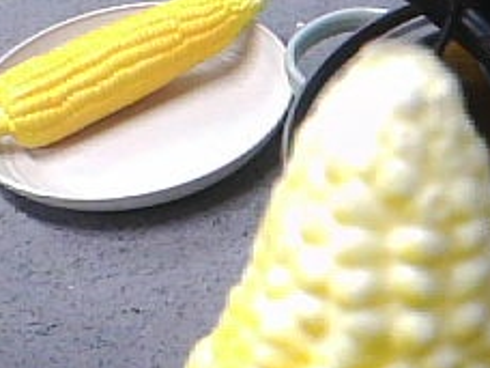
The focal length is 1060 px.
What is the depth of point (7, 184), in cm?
58.8
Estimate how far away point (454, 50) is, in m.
0.445
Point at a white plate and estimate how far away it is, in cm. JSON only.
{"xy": [181, 138], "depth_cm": 63.7}
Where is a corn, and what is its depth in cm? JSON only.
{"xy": [67, 89], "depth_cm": 62.4}
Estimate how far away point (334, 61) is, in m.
0.416
